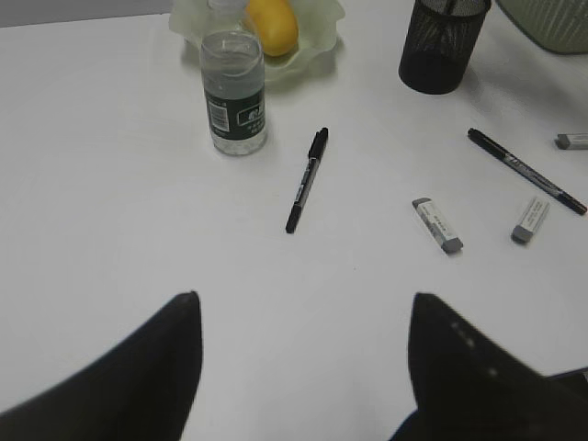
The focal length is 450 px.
What's the distance from my viewpoint to the eraser at column 437, row 226 in m?
0.418 meters
Tell me how far it is between the spot at column 191, row 91 and the bottle at column 234, row 102. (Unit: m)
0.146 meters
which is deeper the spot at column 191, row 91 or the spot at column 295, row 340
The spot at column 191, row 91
